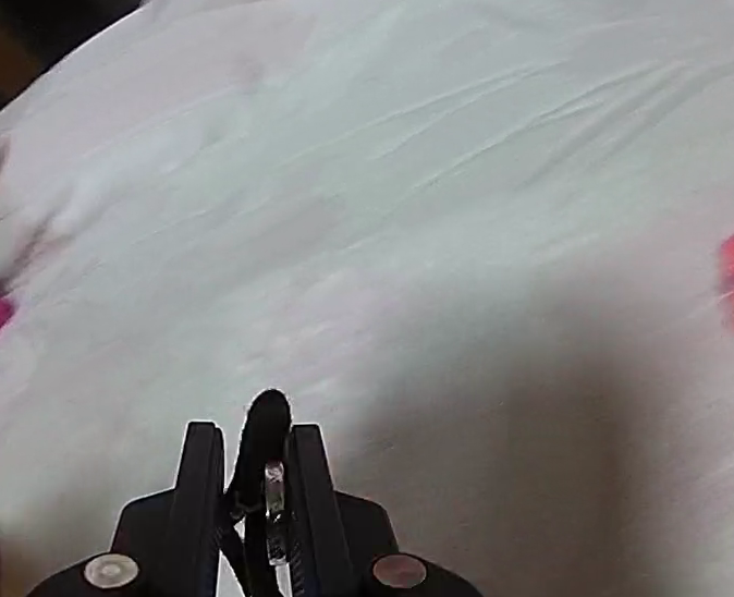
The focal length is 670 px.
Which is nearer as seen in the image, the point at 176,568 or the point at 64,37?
the point at 176,568

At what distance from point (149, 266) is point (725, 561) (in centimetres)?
38.7

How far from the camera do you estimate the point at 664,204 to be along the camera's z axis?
228mm

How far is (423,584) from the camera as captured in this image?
0.08 meters

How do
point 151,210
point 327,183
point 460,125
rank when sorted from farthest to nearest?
point 151,210, point 327,183, point 460,125

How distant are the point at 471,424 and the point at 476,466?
0.02 m

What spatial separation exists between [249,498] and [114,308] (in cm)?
34.5

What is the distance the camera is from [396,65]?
0.40 m

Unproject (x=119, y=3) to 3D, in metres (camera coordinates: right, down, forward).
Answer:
(-0.400, -0.495, 0.982)

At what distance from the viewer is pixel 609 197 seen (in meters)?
0.24

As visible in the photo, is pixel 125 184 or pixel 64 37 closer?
pixel 125 184

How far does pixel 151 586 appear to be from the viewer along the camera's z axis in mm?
81

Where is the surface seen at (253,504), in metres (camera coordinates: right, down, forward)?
(-0.020, 0.039, 0.121)

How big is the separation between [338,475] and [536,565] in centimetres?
8.8

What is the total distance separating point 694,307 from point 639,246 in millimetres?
33

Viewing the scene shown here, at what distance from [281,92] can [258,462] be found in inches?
15.77

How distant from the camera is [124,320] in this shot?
1.349ft

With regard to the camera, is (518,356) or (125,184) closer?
(518,356)

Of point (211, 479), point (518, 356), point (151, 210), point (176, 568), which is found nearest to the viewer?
point (176, 568)

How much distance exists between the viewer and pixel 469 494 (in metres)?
0.21

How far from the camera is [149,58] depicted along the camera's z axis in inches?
22.45

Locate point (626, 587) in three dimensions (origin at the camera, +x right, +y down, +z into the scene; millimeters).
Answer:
(75, 80, 165)

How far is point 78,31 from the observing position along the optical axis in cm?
93.8
